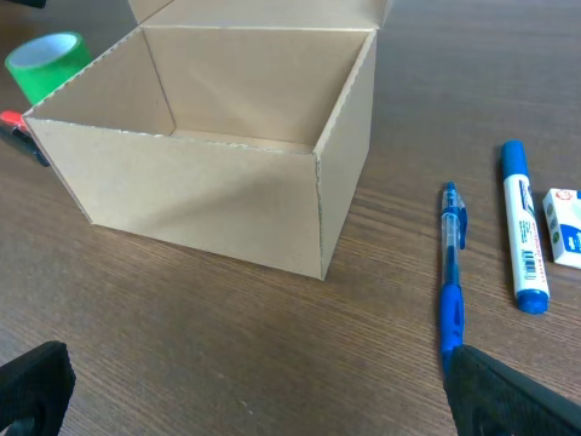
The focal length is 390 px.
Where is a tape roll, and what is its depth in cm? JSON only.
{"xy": [50, 58], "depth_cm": 44.1}
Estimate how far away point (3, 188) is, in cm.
37.2
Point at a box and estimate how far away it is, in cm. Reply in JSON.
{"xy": [222, 116], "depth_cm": 35.6}
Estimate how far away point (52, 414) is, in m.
0.087
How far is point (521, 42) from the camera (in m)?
0.402
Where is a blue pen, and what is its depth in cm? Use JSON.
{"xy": [453, 206], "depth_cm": 26.4}
